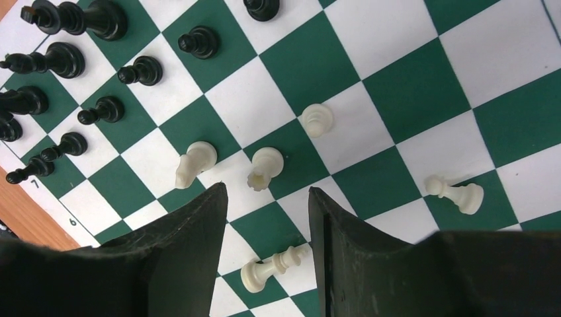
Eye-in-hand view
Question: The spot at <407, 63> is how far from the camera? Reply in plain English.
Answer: The spot at <407, 63> appears at a camera distance of 5.1 in.

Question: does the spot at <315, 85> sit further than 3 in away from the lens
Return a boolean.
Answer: True

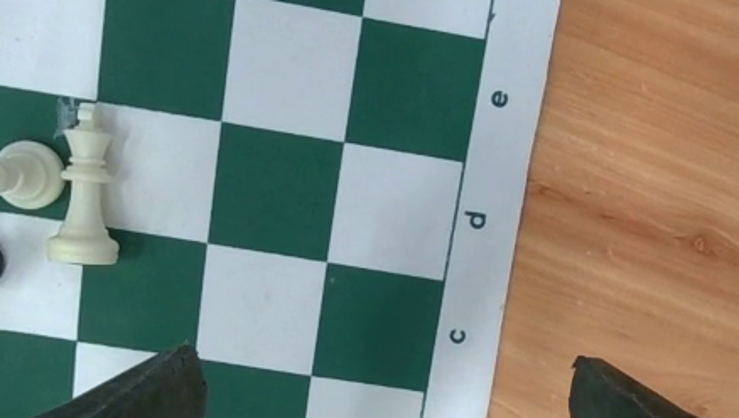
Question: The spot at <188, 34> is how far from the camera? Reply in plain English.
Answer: The spot at <188, 34> appears at a camera distance of 8.7 in.

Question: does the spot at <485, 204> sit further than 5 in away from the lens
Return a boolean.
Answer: True

